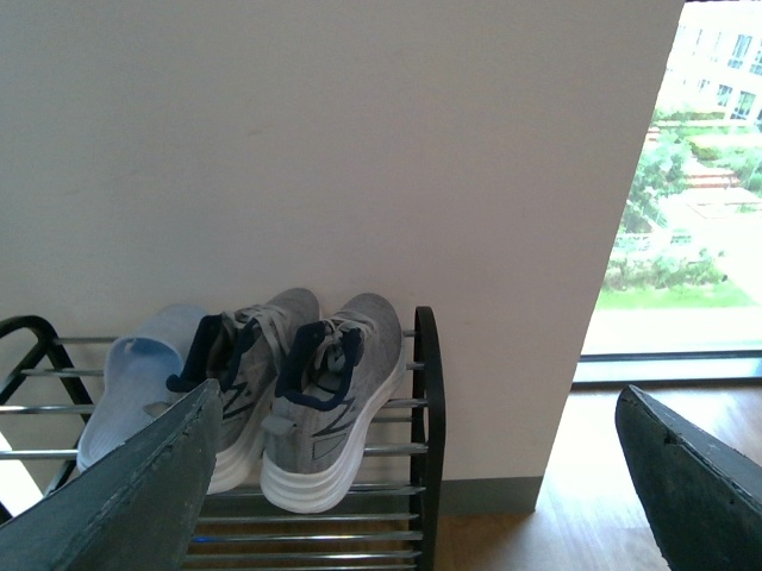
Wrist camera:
Q1. In order to align with the sneaker at (345,363), should the arm translate left or right?
1) left
2) right
A1. 1)

Q2. How far in front of the tool tip does the sneaker at (345,363) sit along the tool axis, ignoring sideways offset?
1) 0.274 m
2) 0.157 m
A2. 1)

